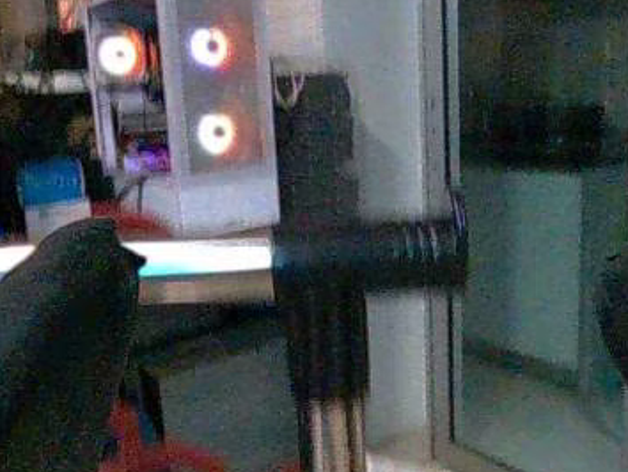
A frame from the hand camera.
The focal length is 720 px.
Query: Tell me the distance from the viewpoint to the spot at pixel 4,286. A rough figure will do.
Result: The depth of the spot at pixel 4,286 is 8 cm.
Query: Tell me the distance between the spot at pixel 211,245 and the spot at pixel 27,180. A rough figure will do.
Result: The vector from the spot at pixel 211,245 to the spot at pixel 27,180 has a length of 96 cm.
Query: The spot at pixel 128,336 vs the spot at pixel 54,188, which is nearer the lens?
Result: Of the spot at pixel 128,336 and the spot at pixel 54,188, the shallower in depth is the spot at pixel 128,336.
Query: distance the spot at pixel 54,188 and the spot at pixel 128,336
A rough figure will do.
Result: distance from the spot at pixel 54,188 to the spot at pixel 128,336 is roughly 109 cm
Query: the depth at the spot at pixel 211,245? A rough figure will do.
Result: The depth of the spot at pixel 211,245 is 23 cm.
